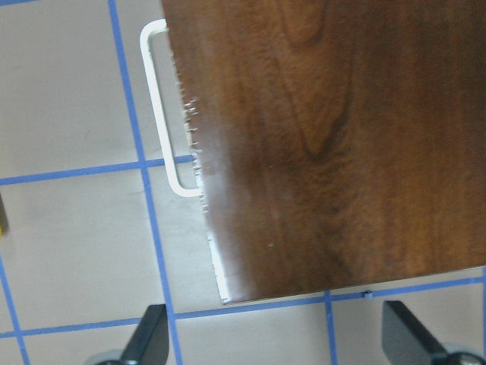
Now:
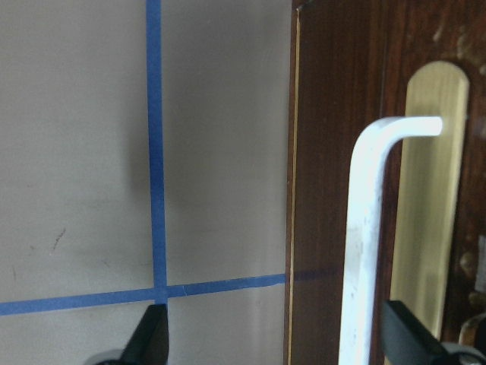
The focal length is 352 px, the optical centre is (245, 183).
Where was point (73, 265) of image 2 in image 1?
[96, 148]
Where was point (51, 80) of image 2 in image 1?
[72, 51]
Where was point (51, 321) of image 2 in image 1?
[89, 179]
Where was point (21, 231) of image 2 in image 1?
[70, 131]
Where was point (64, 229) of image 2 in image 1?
[89, 128]
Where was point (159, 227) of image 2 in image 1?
[136, 124]
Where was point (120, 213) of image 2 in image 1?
[114, 117]
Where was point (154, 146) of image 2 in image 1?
[126, 78]
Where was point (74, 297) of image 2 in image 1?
[99, 166]
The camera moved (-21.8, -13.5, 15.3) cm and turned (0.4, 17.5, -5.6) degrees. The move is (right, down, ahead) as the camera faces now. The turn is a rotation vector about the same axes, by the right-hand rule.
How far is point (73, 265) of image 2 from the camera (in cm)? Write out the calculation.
Same point in image 1: (96, 148)
Lens distortion: small
Without the rotation = (96, 148) rotated by (-0.4, -17.5, 5.6) degrees = (-49, 120)
Disparity in y = 120 − 265 = -145 px
Pixels from centre = 120 − 183 = -63 px
Depth = (focal length × move down − pixels from centre × move ahead) ÷ disparity = (352 × (-13.5) − (-63) × 15.3) ÷ (-145) = (-4752 − (-963.9)) ÷ (-145) = -3788.1 ÷ (-145) = 26.1 cm
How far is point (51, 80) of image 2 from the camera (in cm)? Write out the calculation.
Same point in image 1: (72, 51)
Lens distortion: small
Without the rotation = (72, 51) rotated by (-0.4, -17.5, 5.6) degrees = (-71, -2)
Disparity in x = -71 − 51 = -122 px
Pixels from centre = -71 − 245 = -316 px
Depth = (focal length × move right − pixels from centre × move ahead) ÷ disparity = (352 × (-21.8) − (-316) × 15.3) ÷ (-122) = (-7673.6 − (-4834.8)) ÷ (-122) = -2838.8 ÷ (-122) = 23.3 cm
